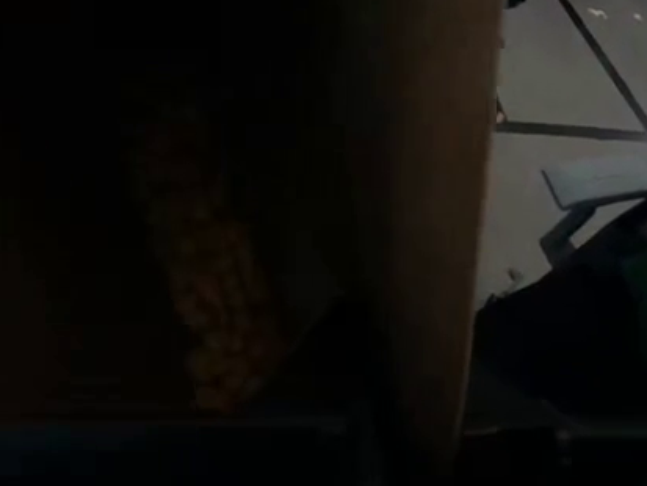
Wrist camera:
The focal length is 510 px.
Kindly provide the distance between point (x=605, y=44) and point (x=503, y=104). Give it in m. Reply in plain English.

In the real scene, point (x=605, y=44) and point (x=503, y=104) are separated by 1.112 m, point to point.

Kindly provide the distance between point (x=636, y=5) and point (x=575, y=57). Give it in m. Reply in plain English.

In the real scene, point (x=636, y=5) and point (x=575, y=57) are separated by 1.044 m, point to point.

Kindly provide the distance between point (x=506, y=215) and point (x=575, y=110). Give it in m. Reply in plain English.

In the real scene, point (x=506, y=215) and point (x=575, y=110) are separated by 0.975 m, point to point.

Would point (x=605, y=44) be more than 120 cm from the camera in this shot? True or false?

True.

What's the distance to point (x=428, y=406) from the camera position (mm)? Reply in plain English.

The depth of point (x=428, y=406) is 67 mm.

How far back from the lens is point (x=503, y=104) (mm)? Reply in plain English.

Seen from the camera, point (x=503, y=104) lies at a depth of 2493 mm.

